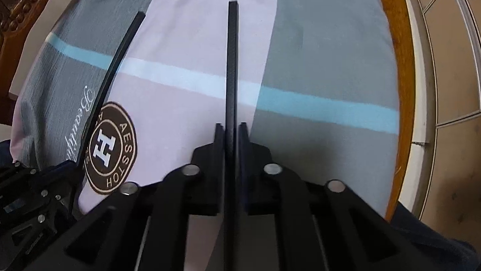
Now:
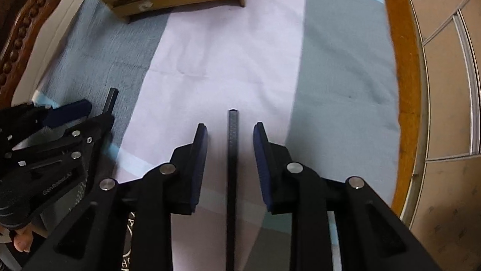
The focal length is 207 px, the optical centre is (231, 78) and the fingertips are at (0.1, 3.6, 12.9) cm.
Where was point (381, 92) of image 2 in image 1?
out of view
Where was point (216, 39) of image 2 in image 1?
out of view
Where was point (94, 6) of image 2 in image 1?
out of view
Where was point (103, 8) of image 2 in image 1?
out of view
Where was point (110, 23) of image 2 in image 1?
out of view
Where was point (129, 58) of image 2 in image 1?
out of view
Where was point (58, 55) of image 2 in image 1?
[73, 4]
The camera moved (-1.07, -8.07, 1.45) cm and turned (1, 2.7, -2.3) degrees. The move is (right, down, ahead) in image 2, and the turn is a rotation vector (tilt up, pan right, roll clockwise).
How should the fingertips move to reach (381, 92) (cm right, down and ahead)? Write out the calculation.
Same point in image 1: out of view, so can't triangulate
Depth ≈ 12.8 cm
Right of the camera ≈ 11.4 cm
Down from the camera ≈ 1.1 cm
Offset = (right, down, depth) − fingertips = (11.4, 1.1, 12.8) − (0.1, 3.6, 12.9) = (11.3, -2.5, -0.1) cm
If I closed now, would that point be between the fingertips? no
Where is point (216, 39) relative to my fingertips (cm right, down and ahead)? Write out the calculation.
Same point in image 1: out of view, so can't triangulate
Depth ≈ 17.4 cm
Right of the camera = (x − centre x) × depth ÷ focal length = (216 − 231) × 17.4 ÷ 207 = -1.3 cm
Down from the camera = (y − centre y) × depth ÷ focal length = (39 − 78) × 17.4 ÷ 207 = -3.3 cm
Offset = (right, down, depth) − fingertips = (-1.3, -3.3, 17.4) − (0.1, 3.6, 12.9) = (-1.4, -6.9, 4.5) cm
If I closed now, would that point be between the fingertips? no
